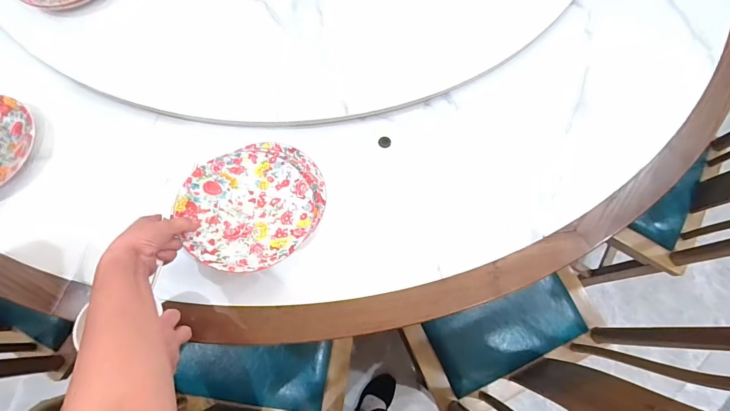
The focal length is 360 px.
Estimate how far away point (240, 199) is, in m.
0.568
